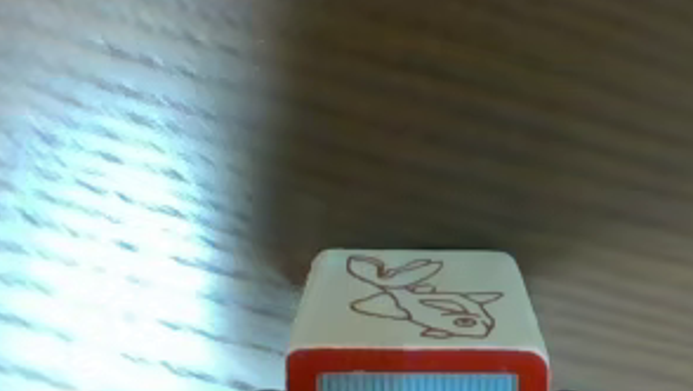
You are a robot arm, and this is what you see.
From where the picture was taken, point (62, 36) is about 10.5 cm away.
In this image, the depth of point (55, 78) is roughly 10.7 cm.
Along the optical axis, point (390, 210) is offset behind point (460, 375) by 2.9 cm.
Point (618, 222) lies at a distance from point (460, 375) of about 4.4 cm.
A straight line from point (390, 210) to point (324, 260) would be 1.2 cm long.
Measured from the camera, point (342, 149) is 11.0 cm away.
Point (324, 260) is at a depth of 11.0 cm.
